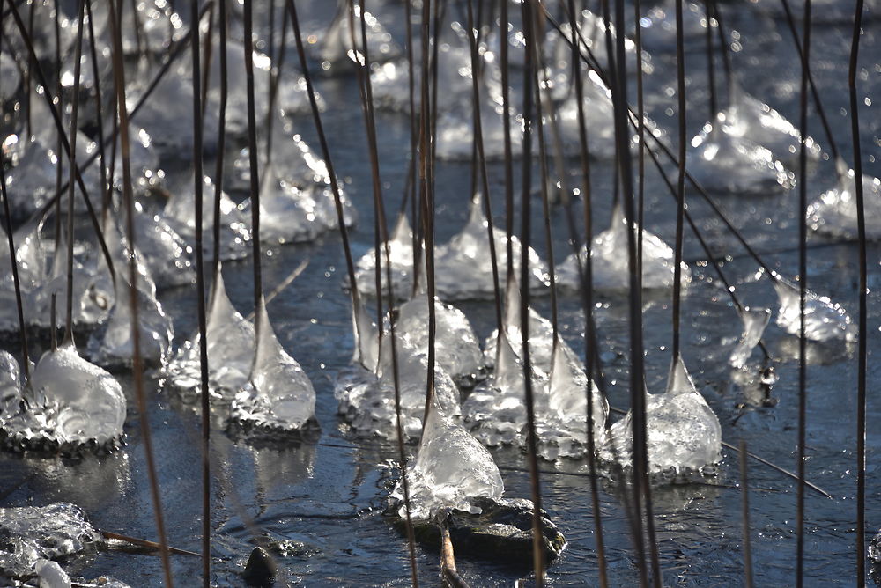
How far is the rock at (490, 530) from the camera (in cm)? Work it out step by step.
Opposite edges: (392, 524), (565, 537)
Physical span: about 16.5 cm
Span in the image = sqrt((565 - 392)^2 + (537 - 524)^2) = 173 px
Focal length: about 9030 px
Depth = focal length * physical span / span in the image = 9030 * 16.5 / 173 = 861.2 cm
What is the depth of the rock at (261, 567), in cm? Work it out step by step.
Opposite edges: (258, 546), (258, 587)
Physical span: about 3.9 cm
Span in the image = 587 - 546 = 41 px
Depth = focal length * physical span / span in the image = 9030 * 3.9 / 41 = 859.0 cm
